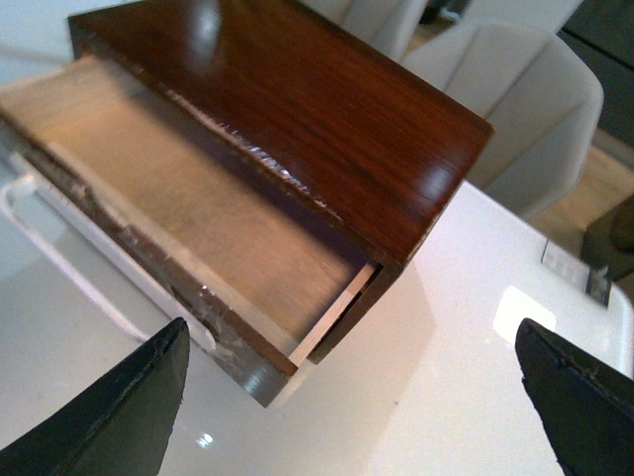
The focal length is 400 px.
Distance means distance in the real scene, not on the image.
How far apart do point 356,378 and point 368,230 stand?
236mm

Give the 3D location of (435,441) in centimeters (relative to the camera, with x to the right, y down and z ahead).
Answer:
(13.2, 22.2, 43.6)

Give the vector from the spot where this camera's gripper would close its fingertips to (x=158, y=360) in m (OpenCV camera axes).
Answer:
(-0.041, 0.002, -0.018)

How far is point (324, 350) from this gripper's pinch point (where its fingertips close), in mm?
312

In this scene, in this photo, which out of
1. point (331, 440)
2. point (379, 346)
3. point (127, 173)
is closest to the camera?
point (127, 173)

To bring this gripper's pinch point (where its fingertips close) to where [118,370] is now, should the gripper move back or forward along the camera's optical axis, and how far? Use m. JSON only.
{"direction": "back", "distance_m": 0.022}

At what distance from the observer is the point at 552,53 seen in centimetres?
91.9

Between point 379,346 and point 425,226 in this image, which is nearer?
point 425,226

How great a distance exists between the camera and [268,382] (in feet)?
0.779

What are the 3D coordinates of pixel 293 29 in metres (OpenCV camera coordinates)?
(-0.025, -0.224, 0.412)

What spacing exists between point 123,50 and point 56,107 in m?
0.082

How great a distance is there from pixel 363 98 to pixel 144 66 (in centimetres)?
19.2

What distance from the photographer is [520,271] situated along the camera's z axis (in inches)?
25.71

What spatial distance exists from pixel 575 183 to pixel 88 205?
3.035ft

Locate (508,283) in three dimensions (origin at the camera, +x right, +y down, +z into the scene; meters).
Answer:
(0.307, 0.065, 0.629)

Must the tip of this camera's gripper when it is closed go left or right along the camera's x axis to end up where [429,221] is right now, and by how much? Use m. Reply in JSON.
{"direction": "right", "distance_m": 0.079}

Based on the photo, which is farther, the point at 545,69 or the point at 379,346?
the point at 545,69

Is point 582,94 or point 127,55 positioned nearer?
point 127,55

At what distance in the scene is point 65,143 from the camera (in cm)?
34.0

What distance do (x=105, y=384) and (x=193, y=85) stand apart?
0.938 ft

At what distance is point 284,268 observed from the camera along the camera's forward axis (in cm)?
33.6

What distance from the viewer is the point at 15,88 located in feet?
0.990

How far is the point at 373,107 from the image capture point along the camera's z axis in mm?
372

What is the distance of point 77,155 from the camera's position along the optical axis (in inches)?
13.28

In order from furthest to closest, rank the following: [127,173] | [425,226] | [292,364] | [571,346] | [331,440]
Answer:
[331,440]
[127,173]
[425,226]
[292,364]
[571,346]

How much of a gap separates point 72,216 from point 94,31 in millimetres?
158

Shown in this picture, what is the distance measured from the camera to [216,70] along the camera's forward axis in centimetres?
33.1
